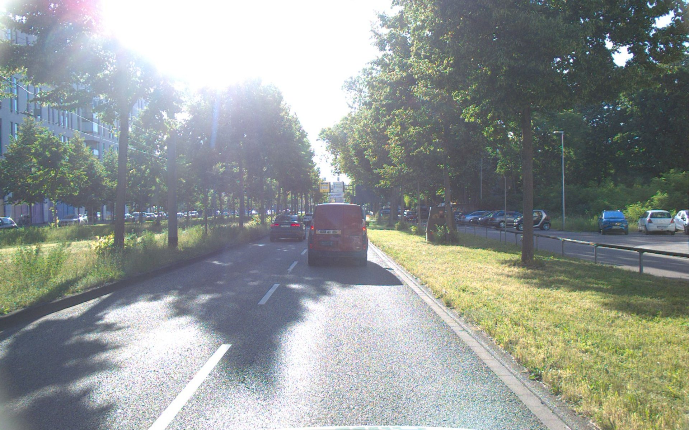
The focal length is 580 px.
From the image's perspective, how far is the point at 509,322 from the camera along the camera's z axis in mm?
7733

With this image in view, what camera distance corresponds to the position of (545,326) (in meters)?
7.60

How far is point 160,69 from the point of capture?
50.0 ft

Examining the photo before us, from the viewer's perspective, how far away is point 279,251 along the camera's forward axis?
23498mm

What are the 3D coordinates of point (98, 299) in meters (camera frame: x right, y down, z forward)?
(-4.51, 1.49, 10.38)

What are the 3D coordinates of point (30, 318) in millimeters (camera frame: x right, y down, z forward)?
(-4479, 1425, 8116)

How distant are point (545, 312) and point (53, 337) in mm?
6740

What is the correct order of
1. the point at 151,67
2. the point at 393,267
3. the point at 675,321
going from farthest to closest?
the point at 393,267 → the point at 151,67 → the point at 675,321

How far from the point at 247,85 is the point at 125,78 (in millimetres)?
17753

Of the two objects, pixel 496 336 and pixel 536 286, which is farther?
pixel 536 286

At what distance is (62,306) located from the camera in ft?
29.7

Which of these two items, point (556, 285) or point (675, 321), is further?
point (556, 285)

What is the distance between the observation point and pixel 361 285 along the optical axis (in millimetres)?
12608

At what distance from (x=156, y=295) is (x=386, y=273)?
6.29 metres

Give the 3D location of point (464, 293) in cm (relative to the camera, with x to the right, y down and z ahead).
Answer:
(206, 142, 1047)

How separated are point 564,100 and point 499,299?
5756 millimetres

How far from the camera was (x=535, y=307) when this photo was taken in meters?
8.97

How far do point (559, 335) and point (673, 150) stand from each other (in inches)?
3298

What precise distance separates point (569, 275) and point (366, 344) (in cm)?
845

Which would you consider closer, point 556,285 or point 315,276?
point 556,285

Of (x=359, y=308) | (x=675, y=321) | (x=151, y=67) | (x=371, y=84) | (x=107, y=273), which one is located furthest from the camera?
(x=371, y=84)

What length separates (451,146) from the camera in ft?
79.4

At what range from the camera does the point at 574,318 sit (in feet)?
27.3
